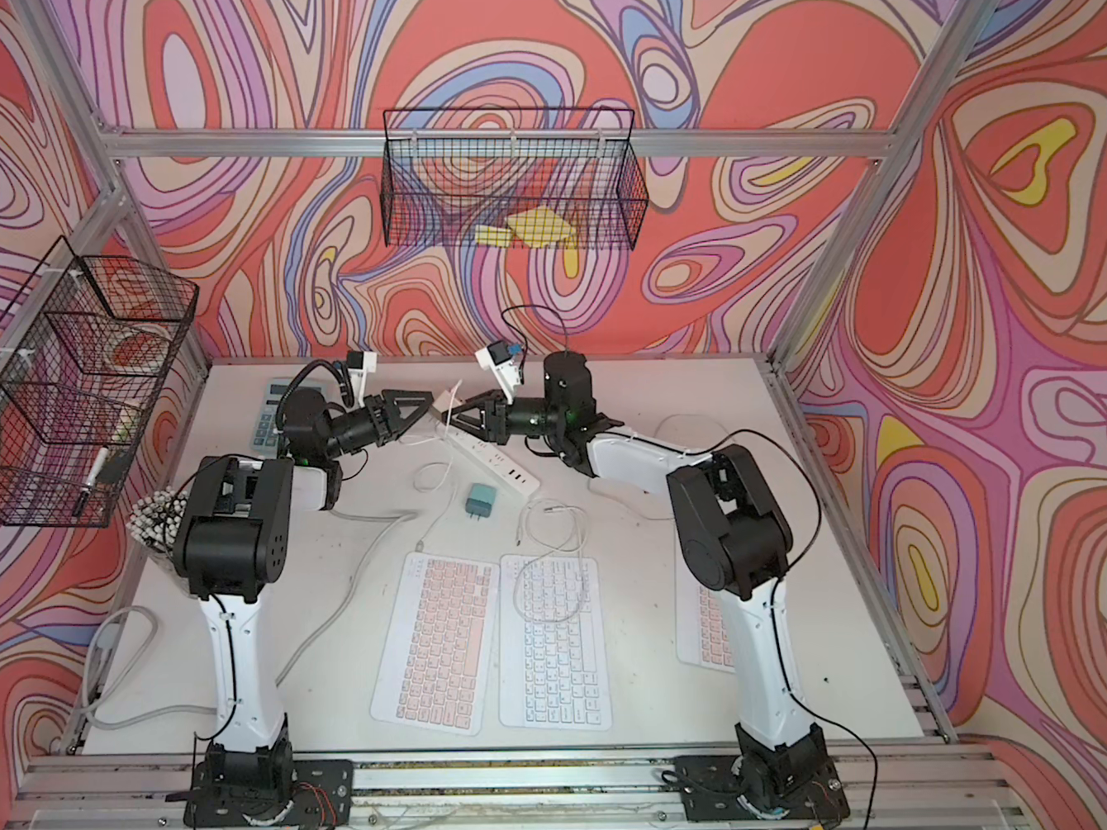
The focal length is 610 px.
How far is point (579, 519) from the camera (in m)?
1.000
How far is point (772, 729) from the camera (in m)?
0.641
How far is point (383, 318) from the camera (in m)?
1.192
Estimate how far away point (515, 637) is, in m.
0.874
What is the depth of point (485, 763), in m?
0.783
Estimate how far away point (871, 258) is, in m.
1.010
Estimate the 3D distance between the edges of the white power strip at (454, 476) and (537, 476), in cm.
14.5
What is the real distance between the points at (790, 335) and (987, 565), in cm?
56.3
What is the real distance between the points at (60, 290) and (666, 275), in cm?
97.0
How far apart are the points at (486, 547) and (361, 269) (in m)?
0.546
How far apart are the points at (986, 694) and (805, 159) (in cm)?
80.0
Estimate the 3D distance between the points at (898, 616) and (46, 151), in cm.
141.4
